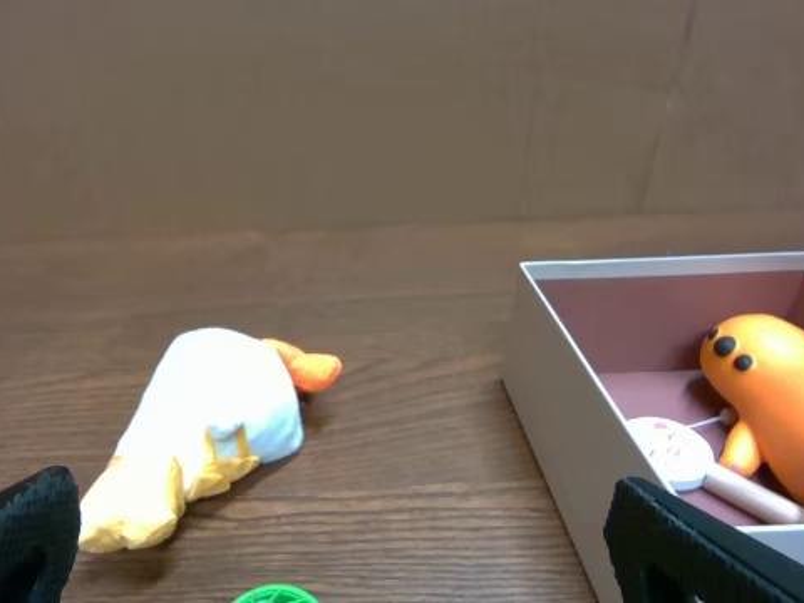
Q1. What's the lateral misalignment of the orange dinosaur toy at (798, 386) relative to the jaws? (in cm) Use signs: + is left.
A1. -23.9

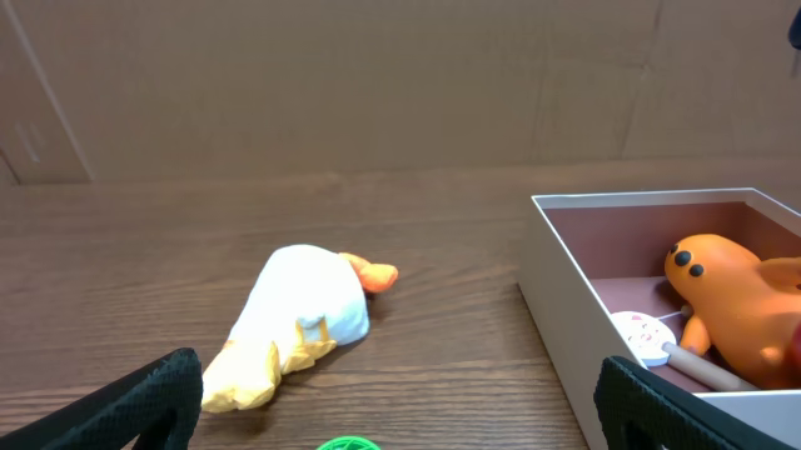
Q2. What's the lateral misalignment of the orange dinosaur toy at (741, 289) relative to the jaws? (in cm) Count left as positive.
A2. -23.9

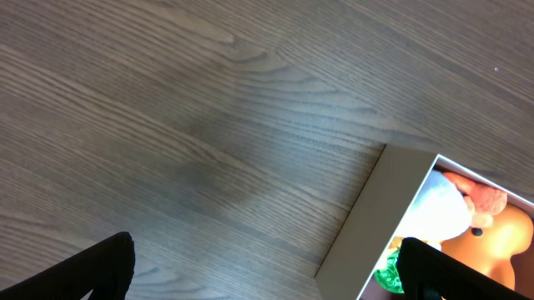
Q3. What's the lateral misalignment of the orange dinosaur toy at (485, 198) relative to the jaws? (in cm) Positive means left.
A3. -20.7

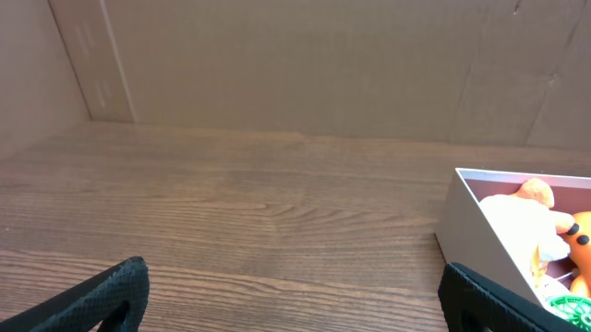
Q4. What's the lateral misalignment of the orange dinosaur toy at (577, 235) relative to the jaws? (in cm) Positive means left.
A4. -27.9

